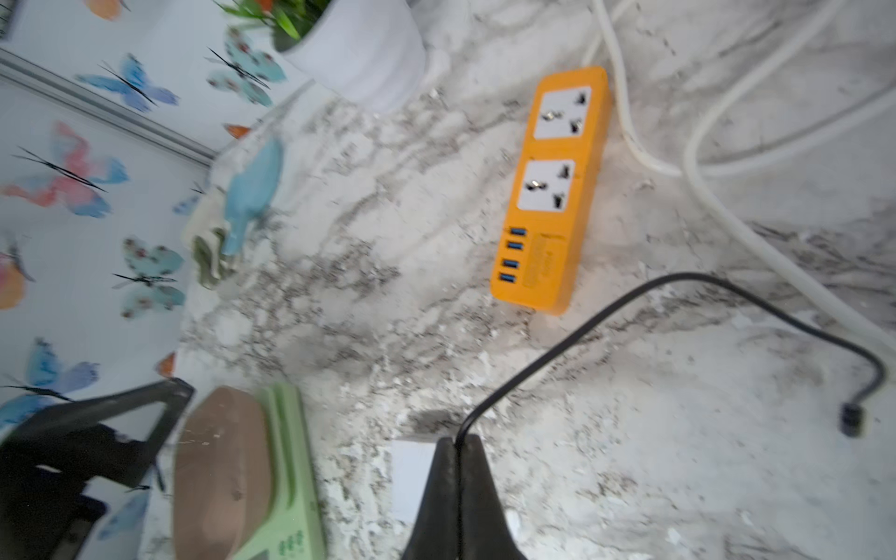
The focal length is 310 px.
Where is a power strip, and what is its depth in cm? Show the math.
Pixel: (536, 261)
Edge pixels: (526, 306), (583, 68)
Apparent size = sqrt((583 - 526)^2 + (306 - 68)^2) = 245 px
Real size ≈ 15.7 cm
Depth = focal length * real size / apparent size = 310 * 15.7 / 245 = 19.9 cm
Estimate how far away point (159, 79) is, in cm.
53.1
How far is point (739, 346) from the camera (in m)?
0.17
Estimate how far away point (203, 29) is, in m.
0.46
